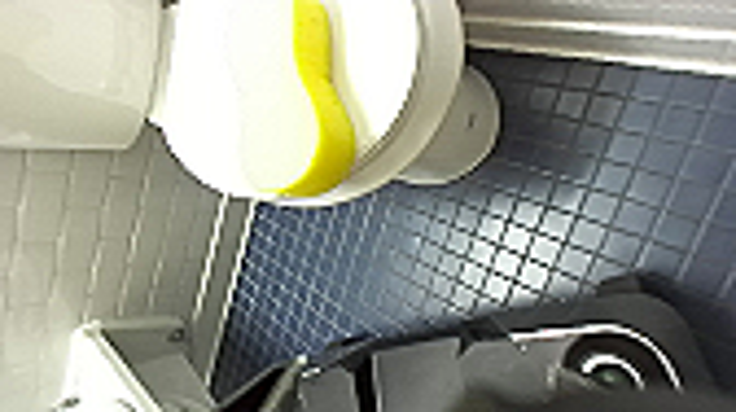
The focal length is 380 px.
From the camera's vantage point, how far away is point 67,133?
0.66m

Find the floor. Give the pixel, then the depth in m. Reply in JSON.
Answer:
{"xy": [492, 221], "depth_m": 0.766}

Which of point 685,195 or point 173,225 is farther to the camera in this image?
point 173,225

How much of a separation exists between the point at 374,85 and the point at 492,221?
47.7 centimetres

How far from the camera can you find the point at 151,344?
1077 millimetres

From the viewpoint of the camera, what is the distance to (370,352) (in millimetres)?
695

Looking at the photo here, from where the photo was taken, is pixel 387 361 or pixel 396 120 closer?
pixel 396 120

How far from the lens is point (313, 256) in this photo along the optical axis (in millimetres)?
1080

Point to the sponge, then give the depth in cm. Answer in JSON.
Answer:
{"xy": [317, 103], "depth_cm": 36.8}

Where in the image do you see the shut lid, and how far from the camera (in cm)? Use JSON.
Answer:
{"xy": [247, 98], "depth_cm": 41.0}

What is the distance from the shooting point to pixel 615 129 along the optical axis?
642 millimetres

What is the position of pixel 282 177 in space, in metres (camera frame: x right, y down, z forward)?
(-0.074, -0.031, 0.376)

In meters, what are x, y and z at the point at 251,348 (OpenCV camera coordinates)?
(-0.339, 0.446, 1.227)

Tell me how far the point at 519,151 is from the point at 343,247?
49.2cm

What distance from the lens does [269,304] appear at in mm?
1183

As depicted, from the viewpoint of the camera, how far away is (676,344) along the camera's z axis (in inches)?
17.09

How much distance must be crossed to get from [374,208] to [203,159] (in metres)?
0.47

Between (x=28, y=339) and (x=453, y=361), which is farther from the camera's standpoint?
(x=28, y=339)

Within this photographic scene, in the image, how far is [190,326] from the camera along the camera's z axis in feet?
3.92

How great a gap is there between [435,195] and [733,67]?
0.51 meters
